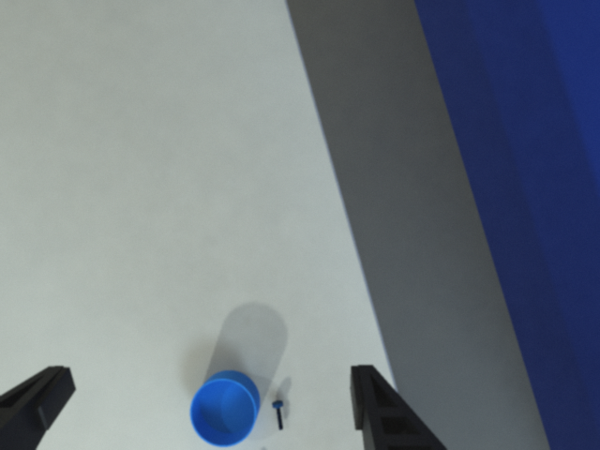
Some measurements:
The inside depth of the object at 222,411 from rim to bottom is 22 millimeters.
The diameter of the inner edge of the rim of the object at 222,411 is 53 millimeters.
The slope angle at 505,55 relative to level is 90°.
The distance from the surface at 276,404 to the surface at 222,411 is 49 millimeters.
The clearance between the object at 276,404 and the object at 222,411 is 11 millimeters.
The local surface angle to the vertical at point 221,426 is 89°.
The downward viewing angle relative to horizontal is 86°.
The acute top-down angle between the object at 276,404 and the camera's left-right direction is 82°.
